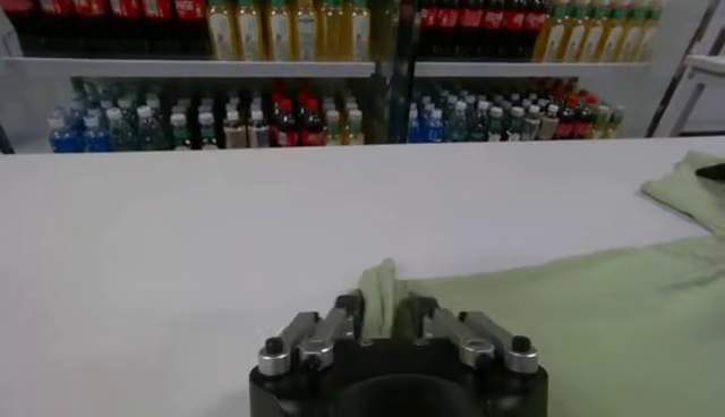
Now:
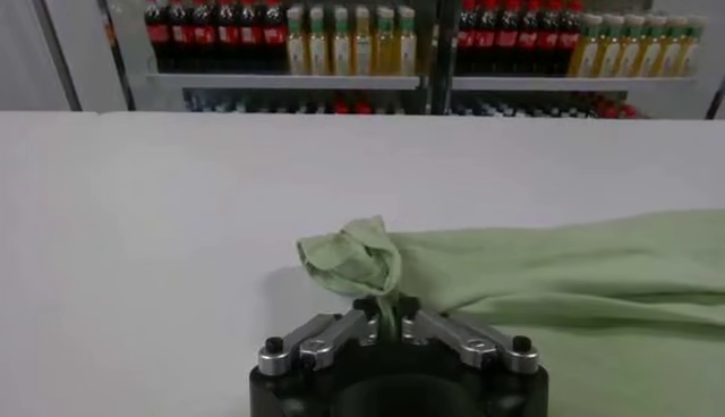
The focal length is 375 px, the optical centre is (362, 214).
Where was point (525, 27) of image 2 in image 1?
[491, 5]
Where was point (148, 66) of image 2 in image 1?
[6, 46]
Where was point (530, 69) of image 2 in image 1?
[495, 53]
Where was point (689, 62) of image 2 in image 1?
[646, 47]
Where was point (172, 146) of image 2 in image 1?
[7, 250]
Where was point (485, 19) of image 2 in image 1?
out of view
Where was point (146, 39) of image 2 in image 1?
out of view
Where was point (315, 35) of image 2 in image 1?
[244, 9]
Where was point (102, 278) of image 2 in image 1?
out of view
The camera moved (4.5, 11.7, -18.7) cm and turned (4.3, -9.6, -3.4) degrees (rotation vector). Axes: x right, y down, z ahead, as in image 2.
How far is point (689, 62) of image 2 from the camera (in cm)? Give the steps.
In image 1: (646, 47)
Lens distortion: small
Without the rotation = (646, 47) rotated by (-4.3, 9.6, 3.4) degrees = (759, 77)
Shift in x = 759 − 689 = 70 px
Pixels from centre = 759 − 362 = 397 px
Depth = (focal length × move right − pixels from centre × move ahead) ÷ shift = (375 × 4.5 − 397 × (-18.7)) ÷ 70 = (1687.5 − (-7423.9)) ÷ 70 = 9111.4 ÷ 70 = 130.2 cm
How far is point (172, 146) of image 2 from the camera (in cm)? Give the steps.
In image 1: (7, 250)
Lens distortion: small
Without the rotation = (7, 250) rotated by (-4.3, 9.6, 3.4) degrees = (107, 255)
Shift in y = 255 − 146 = 109 px
Pixels from centre = 255 − 214 = 41 px
Depth = (focal length × move down − pixels from centre × move ahead) ÷ shift = (375 × 11.7 − 41 × (-18.7)) ÷ 109 = (4387.5 − (-766.7)) ÷ 109 = 5154.2 ÷ 109 = 47.3 cm
